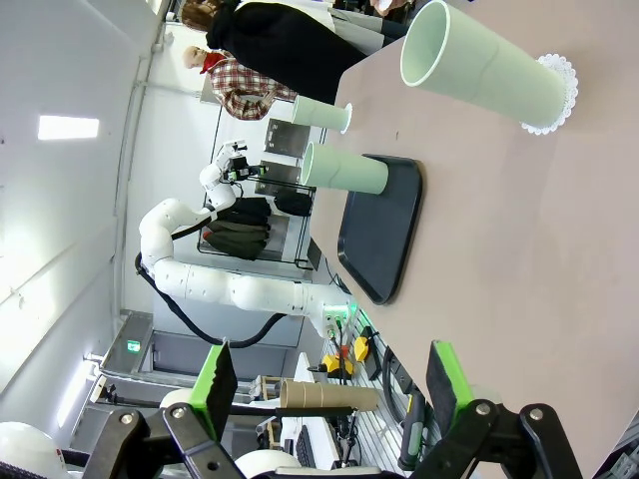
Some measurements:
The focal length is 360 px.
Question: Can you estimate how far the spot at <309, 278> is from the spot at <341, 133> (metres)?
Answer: 3.71 m.

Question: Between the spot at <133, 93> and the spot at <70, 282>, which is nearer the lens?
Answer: The spot at <70, 282>.

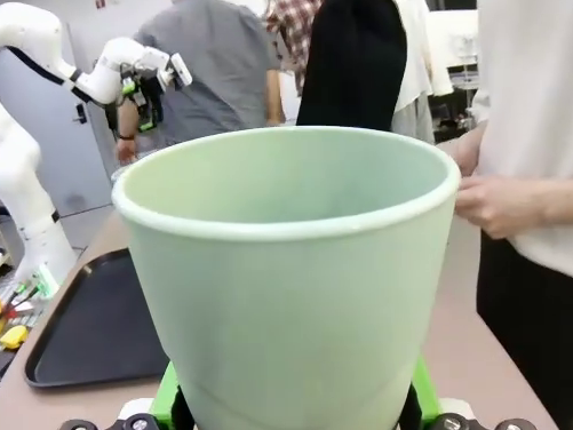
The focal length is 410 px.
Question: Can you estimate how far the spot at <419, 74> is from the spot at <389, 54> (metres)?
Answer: 0.25 m.

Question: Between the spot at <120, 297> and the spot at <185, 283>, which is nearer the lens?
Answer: The spot at <185, 283>.

